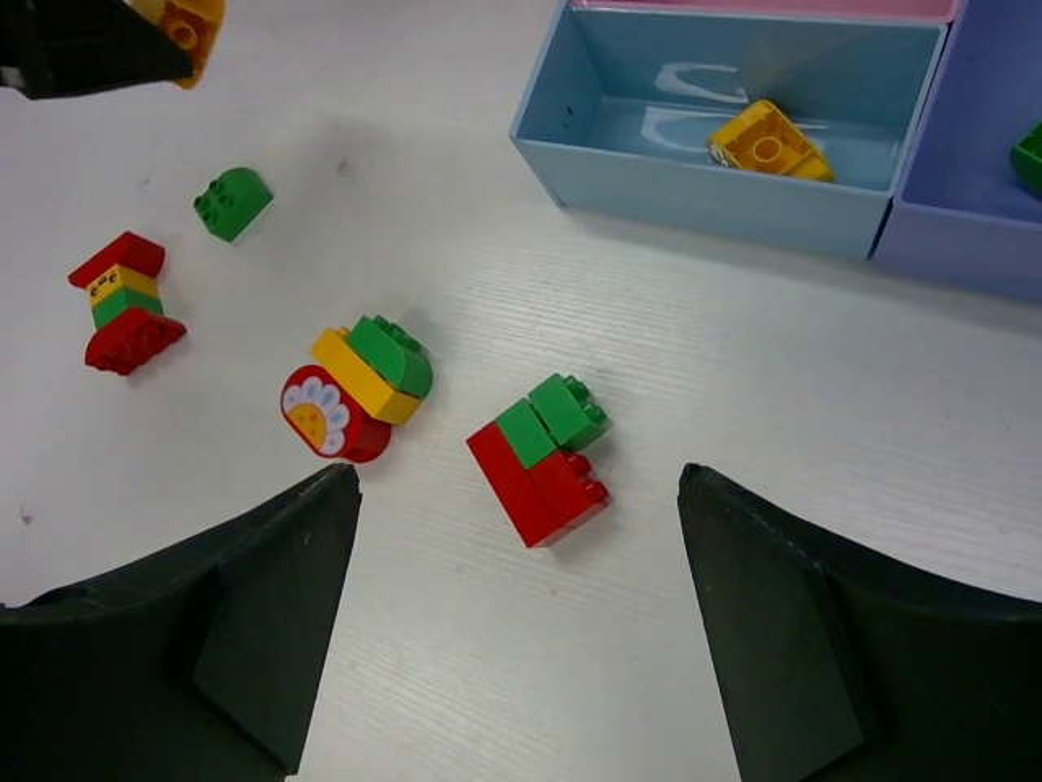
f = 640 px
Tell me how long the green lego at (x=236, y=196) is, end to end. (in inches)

1.9 inches.

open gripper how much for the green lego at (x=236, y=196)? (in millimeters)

35 millimeters.

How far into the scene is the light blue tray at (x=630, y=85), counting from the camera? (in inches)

13.7 inches.

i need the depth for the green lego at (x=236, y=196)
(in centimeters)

43.7 centimeters.

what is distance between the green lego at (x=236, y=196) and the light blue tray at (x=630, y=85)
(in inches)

10.7 inches.

